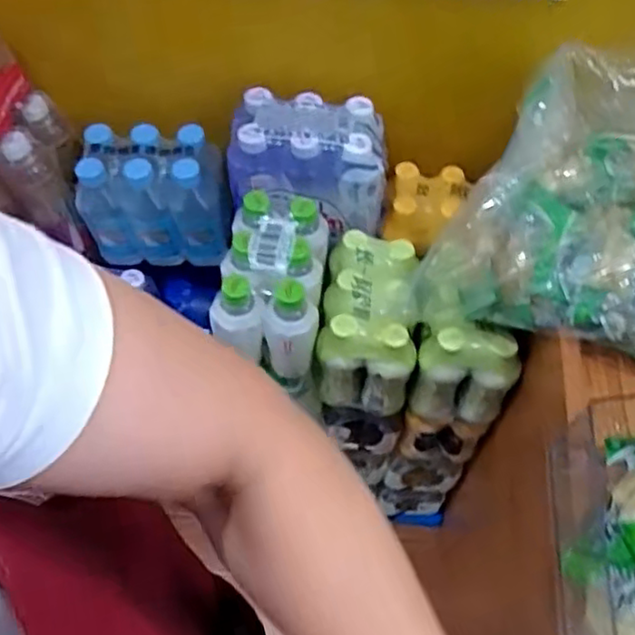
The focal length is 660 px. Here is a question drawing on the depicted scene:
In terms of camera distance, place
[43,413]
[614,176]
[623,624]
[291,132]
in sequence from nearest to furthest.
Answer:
[43,413], [623,624], [614,176], [291,132]

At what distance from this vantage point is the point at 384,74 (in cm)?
83.5

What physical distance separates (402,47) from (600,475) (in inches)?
21.23

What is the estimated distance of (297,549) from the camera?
27.9 cm

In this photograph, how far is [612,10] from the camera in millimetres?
744

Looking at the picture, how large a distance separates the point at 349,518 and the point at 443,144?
2.344 feet

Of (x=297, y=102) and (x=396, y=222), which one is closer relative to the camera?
(x=297, y=102)

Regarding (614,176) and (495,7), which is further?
(495,7)

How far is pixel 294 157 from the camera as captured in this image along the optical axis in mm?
731

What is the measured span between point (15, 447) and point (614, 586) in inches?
17.07

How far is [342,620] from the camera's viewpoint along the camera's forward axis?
0.28 metres

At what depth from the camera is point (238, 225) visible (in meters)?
0.75

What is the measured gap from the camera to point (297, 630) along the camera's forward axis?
27.8cm

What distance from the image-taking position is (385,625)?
0.28 metres

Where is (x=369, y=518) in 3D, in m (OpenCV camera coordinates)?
(0.022, 0.086, 0.283)

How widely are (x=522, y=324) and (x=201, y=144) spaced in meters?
0.43

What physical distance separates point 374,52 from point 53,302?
2.325 feet

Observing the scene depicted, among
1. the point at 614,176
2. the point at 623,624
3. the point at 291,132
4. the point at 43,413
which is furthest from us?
the point at 291,132

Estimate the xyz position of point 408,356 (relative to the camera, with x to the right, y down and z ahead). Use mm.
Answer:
(101, 44, 730)

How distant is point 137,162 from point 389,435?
48.4cm

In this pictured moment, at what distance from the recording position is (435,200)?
832 millimetres

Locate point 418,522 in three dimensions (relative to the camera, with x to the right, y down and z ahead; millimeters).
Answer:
(186, 376, 1218)

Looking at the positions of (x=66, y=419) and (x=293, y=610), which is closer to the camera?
(x=66, y=419)
